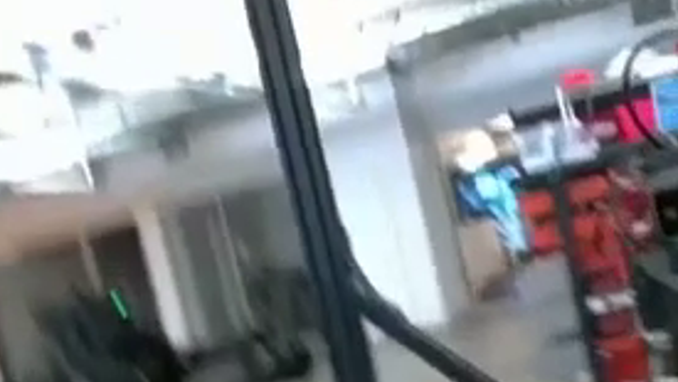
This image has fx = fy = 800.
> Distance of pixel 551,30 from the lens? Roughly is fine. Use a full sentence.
Looking through the camera, pixel 551,30 is about 4.46m away.
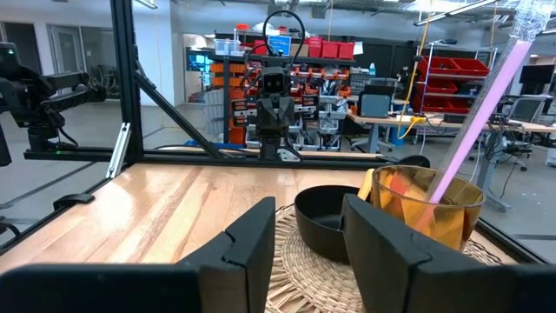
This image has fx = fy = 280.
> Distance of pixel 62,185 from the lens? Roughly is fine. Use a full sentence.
Looking through the camera, pixel 62,185 is about 2.34m away.
